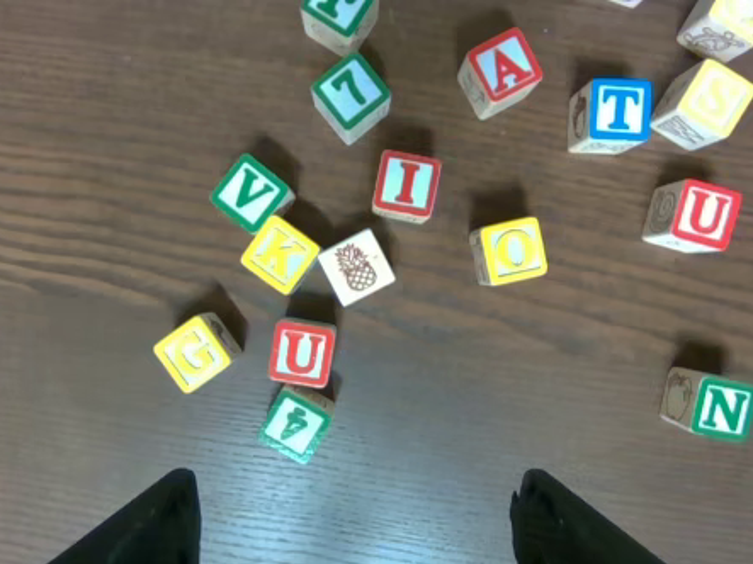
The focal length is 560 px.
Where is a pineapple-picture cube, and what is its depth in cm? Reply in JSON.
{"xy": [354, 262], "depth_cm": 27.8}
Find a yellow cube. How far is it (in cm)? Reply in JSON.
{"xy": [199, 349], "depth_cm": 28.2}
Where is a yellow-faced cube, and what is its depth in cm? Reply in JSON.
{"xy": [509, 245], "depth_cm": 27.7}
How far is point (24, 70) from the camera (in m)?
0.306
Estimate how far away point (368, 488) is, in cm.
31.6
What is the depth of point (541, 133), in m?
0.303
